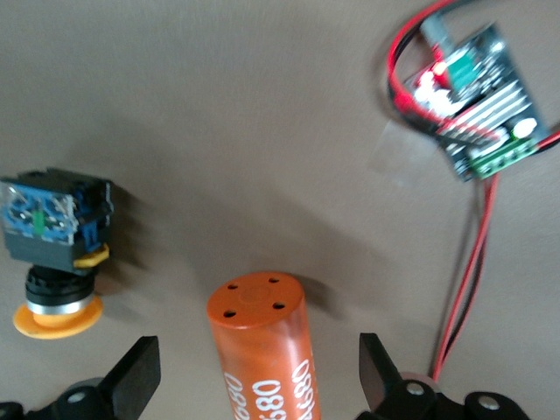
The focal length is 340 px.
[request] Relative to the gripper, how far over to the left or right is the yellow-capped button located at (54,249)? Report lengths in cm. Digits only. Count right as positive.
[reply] -9.4
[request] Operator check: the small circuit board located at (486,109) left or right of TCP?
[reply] right
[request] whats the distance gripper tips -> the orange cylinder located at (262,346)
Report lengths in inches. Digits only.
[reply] 0.9
